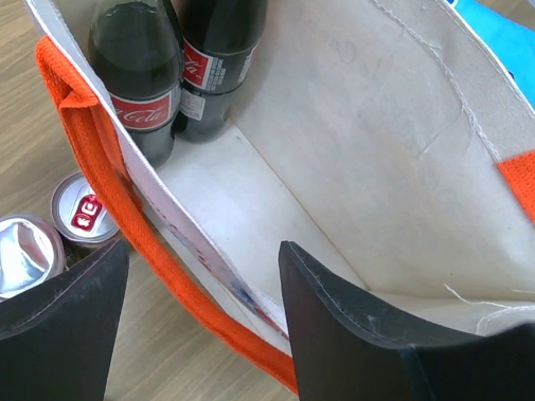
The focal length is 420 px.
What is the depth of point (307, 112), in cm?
35.3
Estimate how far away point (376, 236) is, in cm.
36.8
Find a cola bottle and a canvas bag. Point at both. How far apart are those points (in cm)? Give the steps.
Cola bottle: pixel (136, 57), depth ≈ 23.2 cm
Canvas bag: pixel (382, 145), depth ≈ 30.3 cm
Gap in the image plane ≈ 17.1 cm
Depth gap = 30.3 - 23.2 = 7.1 cm
Distance = √(gap in the image plane² + depth gap²) = √(17.1² + 7.1²) = 18.5 cm
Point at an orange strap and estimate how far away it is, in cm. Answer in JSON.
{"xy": [529, 174], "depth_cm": 22.0}
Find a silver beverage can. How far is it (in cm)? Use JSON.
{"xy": [18, 251], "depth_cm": 25.1}
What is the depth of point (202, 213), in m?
0.427
